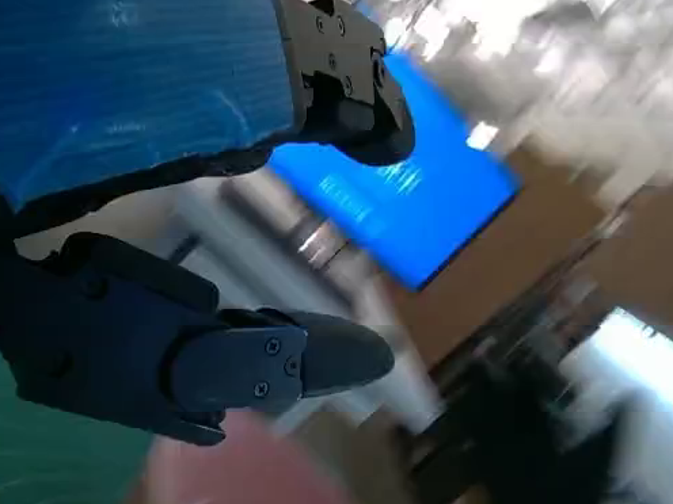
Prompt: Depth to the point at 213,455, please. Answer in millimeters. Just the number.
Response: 348

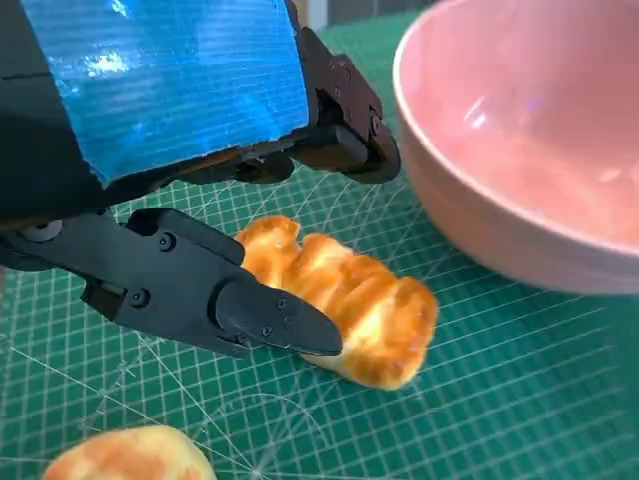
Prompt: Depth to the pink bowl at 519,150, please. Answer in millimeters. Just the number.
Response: 274

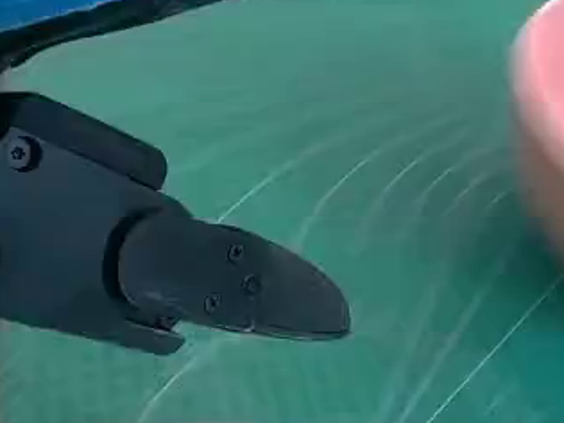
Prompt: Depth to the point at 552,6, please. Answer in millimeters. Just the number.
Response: 330

